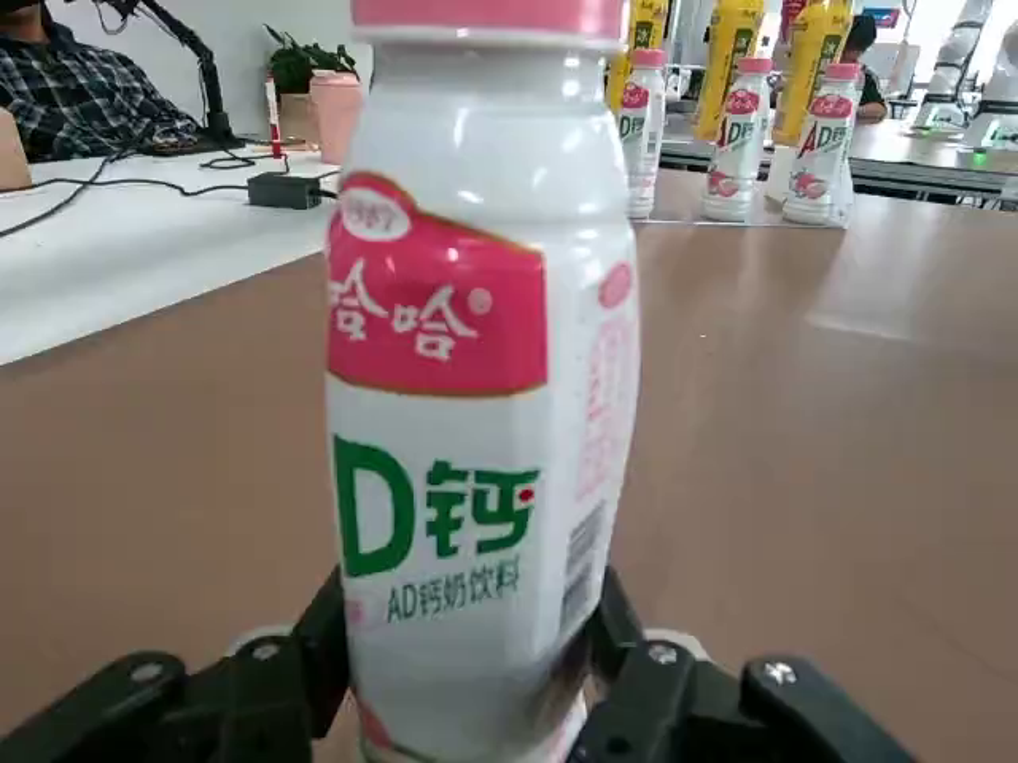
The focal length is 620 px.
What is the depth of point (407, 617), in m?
0.104
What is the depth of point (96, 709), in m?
0.090
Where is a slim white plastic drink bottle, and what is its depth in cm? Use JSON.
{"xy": [482, 380], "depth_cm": 8.2}
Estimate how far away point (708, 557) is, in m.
0.256
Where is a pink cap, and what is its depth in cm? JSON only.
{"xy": [644, 59], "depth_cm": 74.4}
